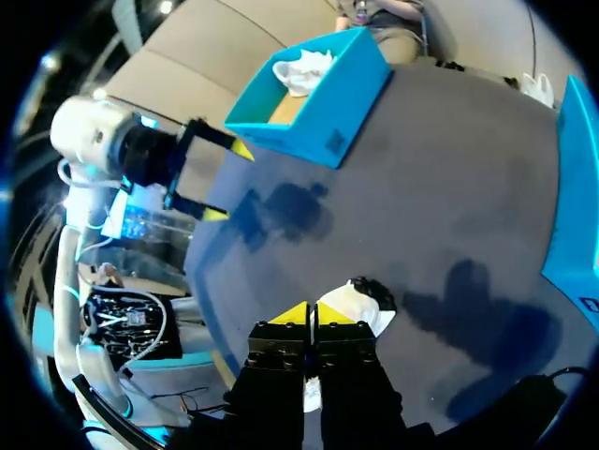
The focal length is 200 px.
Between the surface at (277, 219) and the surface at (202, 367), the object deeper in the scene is the surface at (202, 367).
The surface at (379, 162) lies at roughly 319 millimeters from the camera.
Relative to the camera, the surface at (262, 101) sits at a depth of 523 millimeters.
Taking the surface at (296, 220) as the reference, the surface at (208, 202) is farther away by 331 millimeters.
